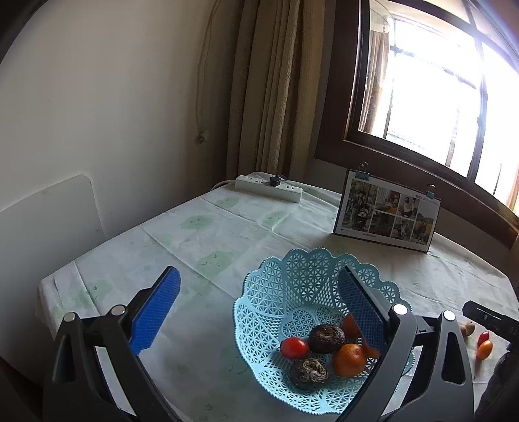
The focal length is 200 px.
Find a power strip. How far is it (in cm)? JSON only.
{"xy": [287, 192], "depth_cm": 52.9}
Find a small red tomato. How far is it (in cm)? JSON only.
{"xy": [294, 348], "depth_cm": 16.7}
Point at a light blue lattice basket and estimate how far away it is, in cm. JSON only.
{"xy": [291, 295], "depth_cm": 24.7}
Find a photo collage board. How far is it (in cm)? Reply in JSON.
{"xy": [382, 211], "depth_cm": 38.9}
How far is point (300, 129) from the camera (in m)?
0.744
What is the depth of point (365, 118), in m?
0.814
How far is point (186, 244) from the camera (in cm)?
32.6
